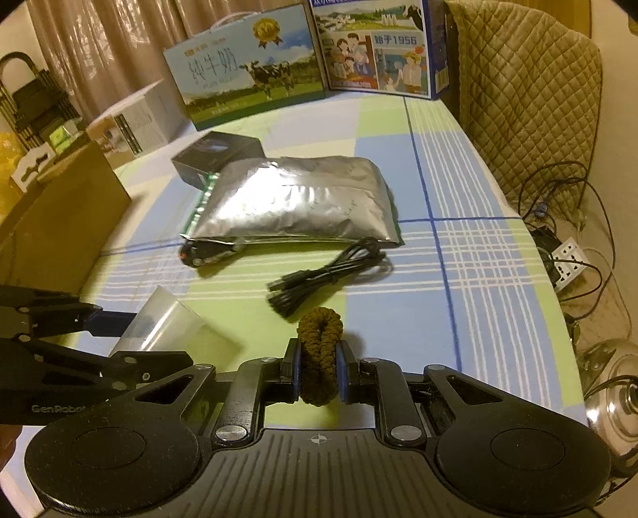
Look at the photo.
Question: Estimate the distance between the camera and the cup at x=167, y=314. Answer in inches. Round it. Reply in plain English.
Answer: About 7 inches.

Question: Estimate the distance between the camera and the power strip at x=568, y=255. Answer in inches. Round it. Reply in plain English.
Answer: About 18 inches.

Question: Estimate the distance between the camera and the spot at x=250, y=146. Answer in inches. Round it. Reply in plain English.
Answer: About 13 inches.

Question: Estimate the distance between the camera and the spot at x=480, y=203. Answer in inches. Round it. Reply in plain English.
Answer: About 10 inches.

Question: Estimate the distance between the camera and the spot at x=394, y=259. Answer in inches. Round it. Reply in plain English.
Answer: About 9 inches.

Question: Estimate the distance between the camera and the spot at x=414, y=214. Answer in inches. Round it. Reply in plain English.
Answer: About 10 inches.

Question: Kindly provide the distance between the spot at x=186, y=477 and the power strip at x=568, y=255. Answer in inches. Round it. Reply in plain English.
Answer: I get 27 inches.

